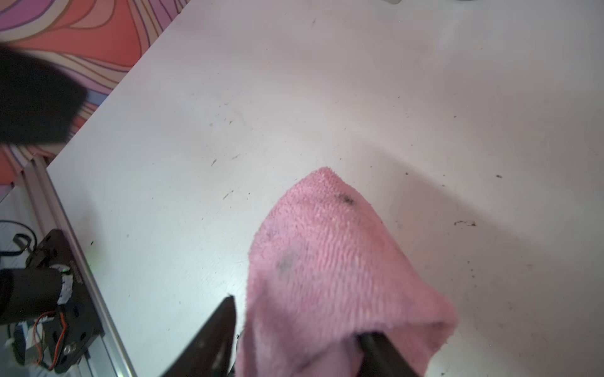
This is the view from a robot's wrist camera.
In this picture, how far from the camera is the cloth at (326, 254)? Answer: 82 mm, roughly.
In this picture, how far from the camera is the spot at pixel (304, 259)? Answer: 84 mm, roughly.
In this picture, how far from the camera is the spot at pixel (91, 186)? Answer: 375 mm, roughly.
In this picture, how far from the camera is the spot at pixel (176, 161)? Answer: 333 mm, roughly.
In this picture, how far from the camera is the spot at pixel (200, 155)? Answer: 322 mm, roughly.
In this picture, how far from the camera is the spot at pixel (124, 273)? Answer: 299 mm, roughly.
